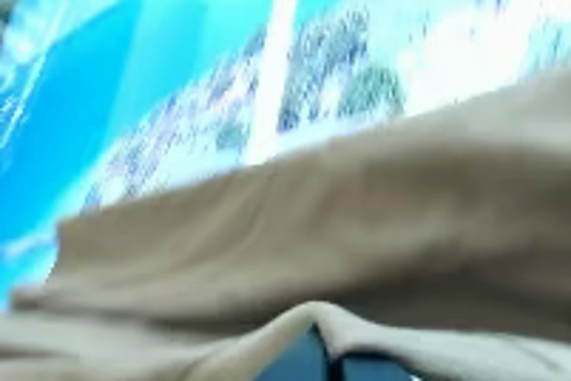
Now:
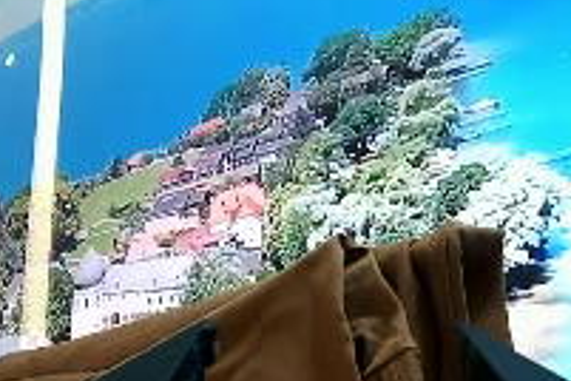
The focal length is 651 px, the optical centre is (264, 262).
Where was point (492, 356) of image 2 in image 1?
on the gripper
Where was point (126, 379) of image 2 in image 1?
on the gripper
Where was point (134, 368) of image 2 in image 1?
on the gripper
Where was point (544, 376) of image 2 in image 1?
on the gripper
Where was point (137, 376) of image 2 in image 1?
on the gripper
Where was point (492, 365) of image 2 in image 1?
on the gripper
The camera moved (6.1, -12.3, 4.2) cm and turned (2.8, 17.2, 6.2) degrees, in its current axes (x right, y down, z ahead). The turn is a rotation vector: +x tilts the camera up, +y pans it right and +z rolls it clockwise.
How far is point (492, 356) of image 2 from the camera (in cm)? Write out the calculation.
In image 1: it moves with the camera, so can't triangulate
Depth ≈ 14.1 cm
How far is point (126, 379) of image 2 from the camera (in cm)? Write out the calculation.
In image 1: it moves with the camera, so can't triangulate
Depth ≈ 13.0 cm
